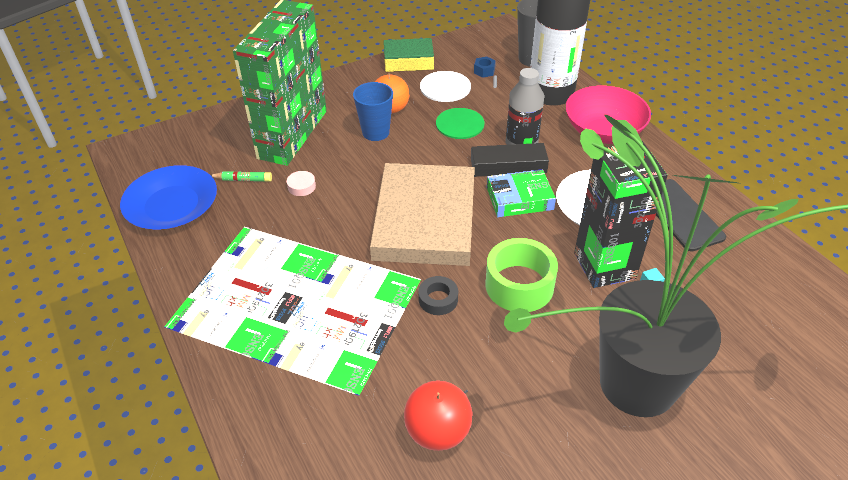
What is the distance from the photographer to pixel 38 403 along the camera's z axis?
69.50 inches

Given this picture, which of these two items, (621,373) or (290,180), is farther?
(290,180)

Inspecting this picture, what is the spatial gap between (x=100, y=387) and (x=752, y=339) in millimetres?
1487

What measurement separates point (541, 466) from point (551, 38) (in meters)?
0.737

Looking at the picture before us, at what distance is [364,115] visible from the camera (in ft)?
4.100

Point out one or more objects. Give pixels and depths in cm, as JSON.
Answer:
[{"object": "box", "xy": [281, 80], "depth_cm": 115.6}, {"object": "coaster", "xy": [460, 123], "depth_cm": 132.0}]

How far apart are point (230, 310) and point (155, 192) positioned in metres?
0.294

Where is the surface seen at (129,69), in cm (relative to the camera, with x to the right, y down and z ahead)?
(-110.3, -63.9, 275.9)

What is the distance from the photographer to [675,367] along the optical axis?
81.4 cm

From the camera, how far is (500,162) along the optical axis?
1.207 meters

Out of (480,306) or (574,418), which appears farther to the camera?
(480,306)

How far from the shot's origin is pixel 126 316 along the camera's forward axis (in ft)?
6.385

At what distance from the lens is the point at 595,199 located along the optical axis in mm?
988

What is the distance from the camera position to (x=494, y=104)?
53.76 inches

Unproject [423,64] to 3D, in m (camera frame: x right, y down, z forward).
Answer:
(-0.001, -0.342, 1.435)

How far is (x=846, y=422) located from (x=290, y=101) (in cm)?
91.4

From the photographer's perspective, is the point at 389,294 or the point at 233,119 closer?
the point at 389,294

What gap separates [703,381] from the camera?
0.946 m
